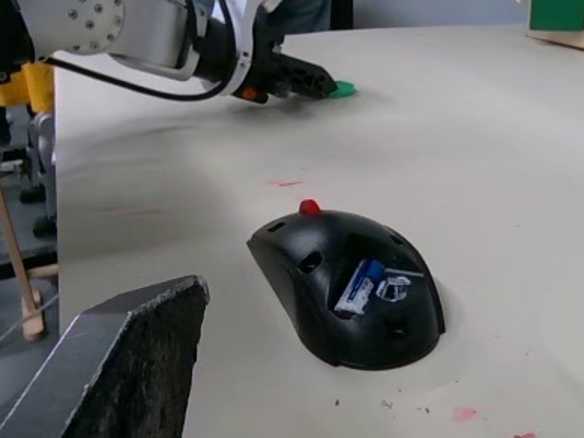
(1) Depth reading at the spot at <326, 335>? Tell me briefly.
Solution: 0.220 m from the camera.
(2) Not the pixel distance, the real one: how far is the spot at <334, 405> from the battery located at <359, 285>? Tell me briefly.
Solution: Approximately 0.048 m.
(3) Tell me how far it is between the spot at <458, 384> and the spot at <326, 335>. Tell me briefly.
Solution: Close to 0.052 m.
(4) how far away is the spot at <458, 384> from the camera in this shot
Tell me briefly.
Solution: Roughly 0.208 m.
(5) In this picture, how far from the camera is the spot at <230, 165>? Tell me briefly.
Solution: 0.407 m or so.
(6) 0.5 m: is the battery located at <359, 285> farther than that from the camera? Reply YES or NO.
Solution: NO
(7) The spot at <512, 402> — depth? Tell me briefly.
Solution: About 0.197 m from the camera.
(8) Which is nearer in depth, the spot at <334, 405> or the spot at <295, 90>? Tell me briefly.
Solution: the spot at <334, 405>
